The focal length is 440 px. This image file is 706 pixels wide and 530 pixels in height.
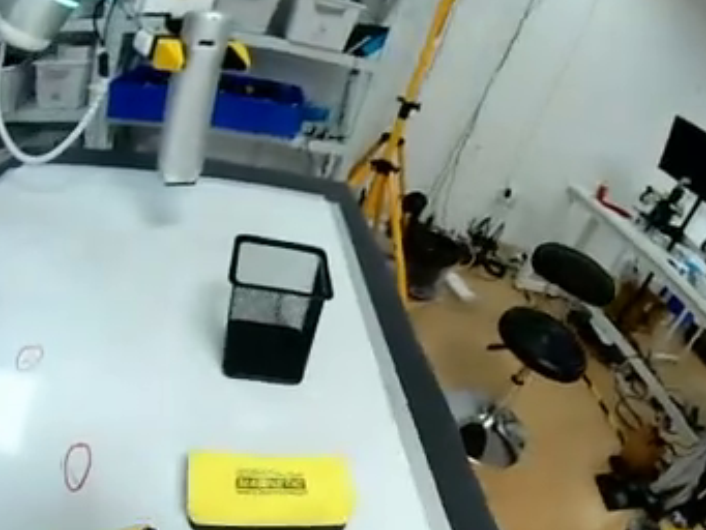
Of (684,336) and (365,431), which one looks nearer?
(365,431)

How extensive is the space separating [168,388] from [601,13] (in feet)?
10.401

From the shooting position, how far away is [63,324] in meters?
0.342

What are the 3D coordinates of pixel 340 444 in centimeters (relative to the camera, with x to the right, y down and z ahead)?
(-1.2, 14.0, 32.4)

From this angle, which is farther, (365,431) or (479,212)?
(479,212)

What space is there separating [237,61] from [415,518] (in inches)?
17.48

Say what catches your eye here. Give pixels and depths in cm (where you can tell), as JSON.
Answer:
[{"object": "mesh cup", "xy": [274, 307]}, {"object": "eraser", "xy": [270, 489], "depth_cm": 24.8}]

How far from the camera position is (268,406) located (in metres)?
0.336

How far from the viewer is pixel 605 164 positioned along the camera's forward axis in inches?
113.42

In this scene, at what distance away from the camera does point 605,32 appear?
7.554 ft

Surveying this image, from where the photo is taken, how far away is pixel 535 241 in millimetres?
3156

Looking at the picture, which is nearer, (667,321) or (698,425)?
(698,425)

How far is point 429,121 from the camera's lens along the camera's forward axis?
8.321 ft

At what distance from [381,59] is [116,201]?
1624mm

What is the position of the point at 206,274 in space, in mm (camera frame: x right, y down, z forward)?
(-163, 6, 468)

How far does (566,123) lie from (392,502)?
301.0 cm

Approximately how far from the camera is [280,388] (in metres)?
0.358

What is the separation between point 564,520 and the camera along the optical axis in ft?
3.870
